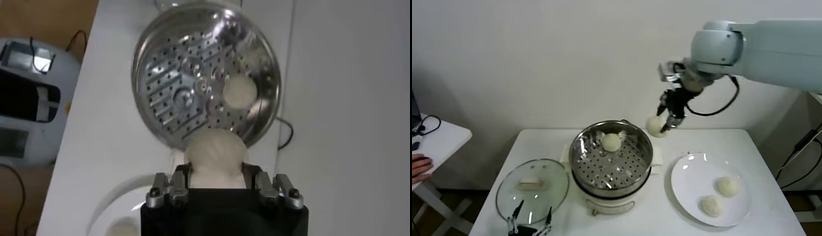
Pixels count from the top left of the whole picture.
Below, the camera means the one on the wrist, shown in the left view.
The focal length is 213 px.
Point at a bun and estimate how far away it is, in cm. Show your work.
Position in the image: (238, 90)
Edges: (227, 103), (253, 80)
Span in pixels = √((253 − 227)² + (103 − 80)²) = 35 px
Real span ≈ 7.4 cm
Depth = focal length × real span / span in pixels = 213 × 7.4 / 35 = 45.0 cm
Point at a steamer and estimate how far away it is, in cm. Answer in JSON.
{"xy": [205, 77], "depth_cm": 46.6}
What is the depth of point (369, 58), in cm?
79.3
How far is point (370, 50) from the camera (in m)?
0.800
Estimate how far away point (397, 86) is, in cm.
81.3
